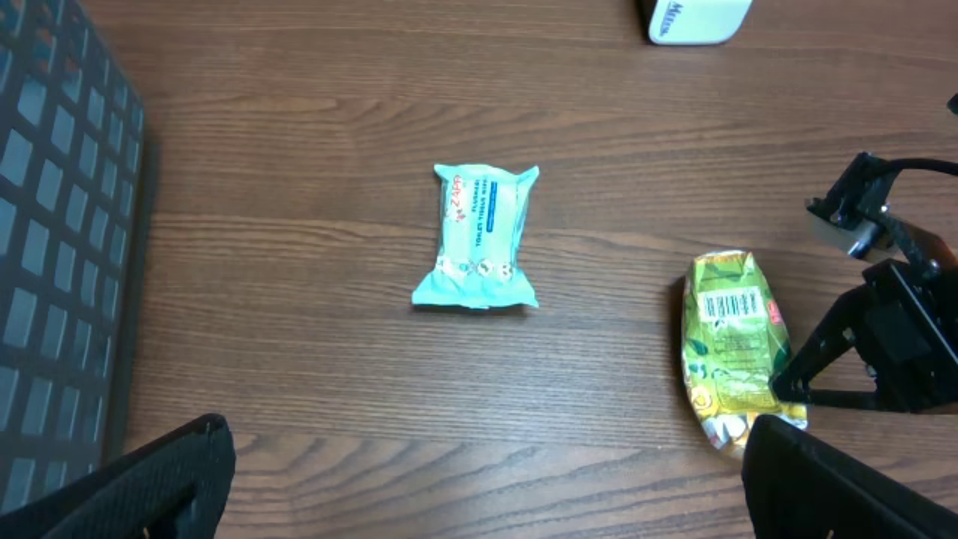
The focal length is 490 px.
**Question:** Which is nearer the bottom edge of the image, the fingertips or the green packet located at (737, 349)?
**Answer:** The fingertips.

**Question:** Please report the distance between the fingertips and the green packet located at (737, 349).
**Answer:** 274 millimetres.

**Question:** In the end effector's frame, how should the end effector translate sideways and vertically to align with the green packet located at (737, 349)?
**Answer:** Right: 166 millimetres, down: 111 millimetres.

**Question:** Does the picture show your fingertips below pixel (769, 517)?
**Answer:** No.

